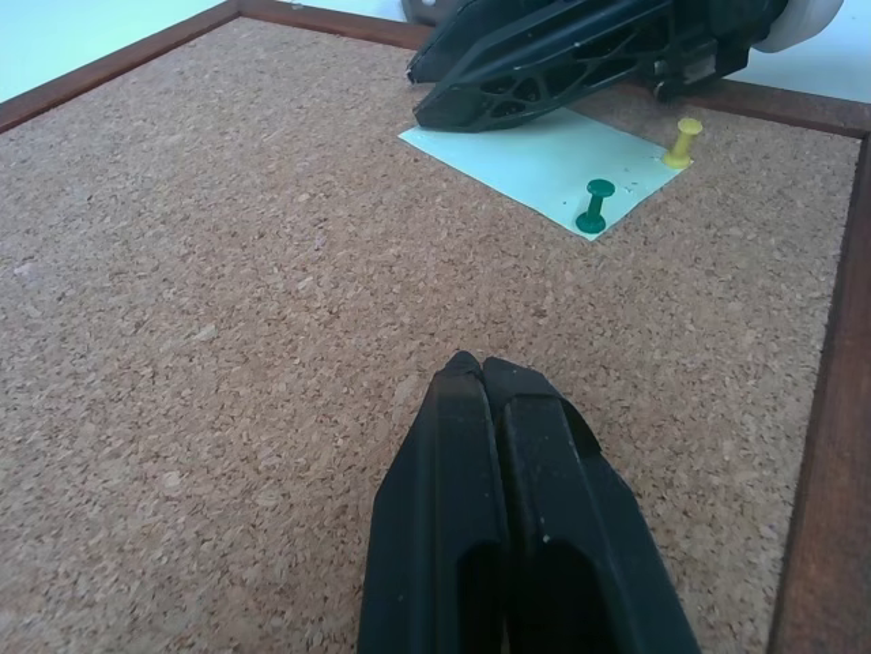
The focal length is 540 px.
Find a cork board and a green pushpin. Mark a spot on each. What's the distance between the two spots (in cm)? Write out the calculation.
Cork board: at (242, 278), depth ≈ 12.9 cm
Green pushpin: at (591, 224), depth ≈ 13.5 cm
Gap across the image ≈ 8.7 cm
Depth gap = 13.5 − 12.9 = 0.6 cm
Straight-line distance = √(gap across the image² + depth gap²) = √(8.7² + 0.6²) = 8.7 cm
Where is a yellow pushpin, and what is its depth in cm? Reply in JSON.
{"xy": [675, 157], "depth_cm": 14.9}
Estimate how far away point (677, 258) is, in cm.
12.7
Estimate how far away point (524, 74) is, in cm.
15.0
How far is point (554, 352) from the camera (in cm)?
11.0
